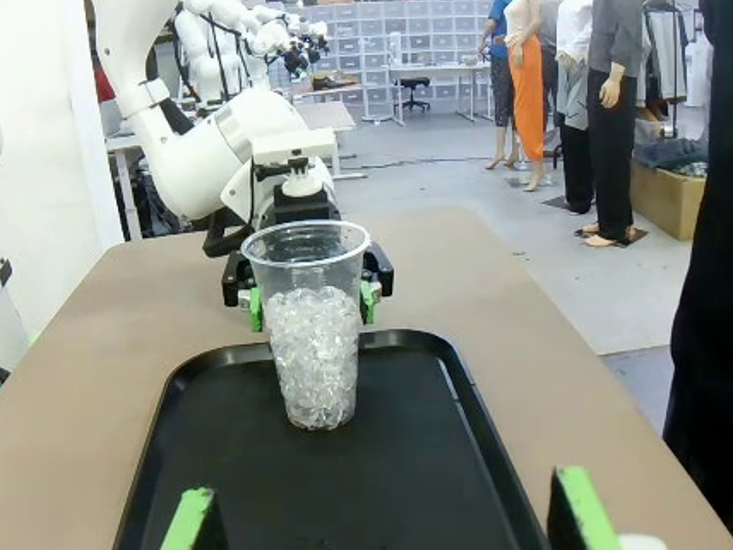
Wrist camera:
Prompt: how far is it the surface at (456, 273) to the surface at (88, 213)
(Unit: cm)
Response: 148.1 centimeters or so.

Prompt: Does the surface at (88, 213) or the cup near (309, 321) sit farther from the camera?
Response: I think the surface at (88, 213).

Prompt: Need the closer of the surface at (327, 297) and the surface at (456, 273) to the camera.
Response: The surface at (327, 297), it seems.

Prompt: How far from the camera would you say the black tray near (355, 518) is (cm)?
Response: About 36.8 centimeters from the camera.

Prompt: From where this photo was taken, how far away is the surface at (574, 53) (cm)?
Response: 331.6 centimeters, roughly.

Prompt: Could you estimate how far the surface at (211, 192) is from the camera (cm)?
Response: Maybe 64.5 centimeters.

Prompt: I need to know which is nearer the camera, the surface at (523, 533) or the surface at (120, 295).
Response: The surface at (523, 533), it seems.

